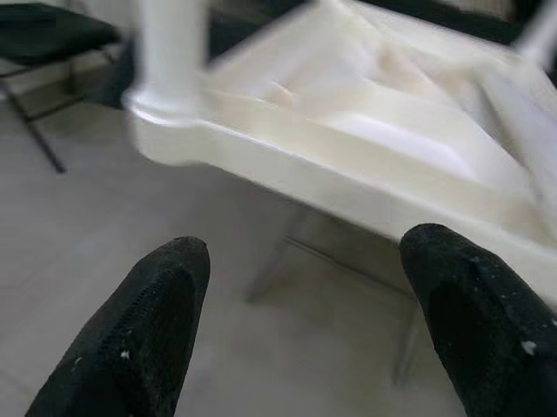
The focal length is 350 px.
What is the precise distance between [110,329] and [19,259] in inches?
43.23

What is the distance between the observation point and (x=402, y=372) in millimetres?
864

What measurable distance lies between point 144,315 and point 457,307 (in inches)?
2.43

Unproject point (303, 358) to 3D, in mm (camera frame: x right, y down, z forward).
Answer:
(61, 381, 869)

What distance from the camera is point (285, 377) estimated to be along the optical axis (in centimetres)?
84.2

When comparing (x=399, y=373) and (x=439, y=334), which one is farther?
(x=399, y=373)

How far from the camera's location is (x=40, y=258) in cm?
94.0

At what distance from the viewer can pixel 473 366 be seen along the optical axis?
0.067 meters

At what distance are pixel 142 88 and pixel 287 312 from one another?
2.474 feet

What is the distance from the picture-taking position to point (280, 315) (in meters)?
0.927

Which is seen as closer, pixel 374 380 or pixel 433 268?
pixel 433 268

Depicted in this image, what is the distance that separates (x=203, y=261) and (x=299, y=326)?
2.884ft

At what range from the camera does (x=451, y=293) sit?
0.241 feet

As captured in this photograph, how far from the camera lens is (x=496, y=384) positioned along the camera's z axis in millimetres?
61

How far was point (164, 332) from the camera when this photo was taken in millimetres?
69

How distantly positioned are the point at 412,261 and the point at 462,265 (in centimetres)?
2.1

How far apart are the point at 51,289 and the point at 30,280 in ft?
0.220

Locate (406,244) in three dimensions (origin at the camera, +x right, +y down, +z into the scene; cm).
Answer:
(3.5, 1.1, 9.8)

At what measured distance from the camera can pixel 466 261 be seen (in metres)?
0.072

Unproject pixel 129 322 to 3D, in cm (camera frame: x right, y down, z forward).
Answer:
(-2.7, 2.1, 6.2)
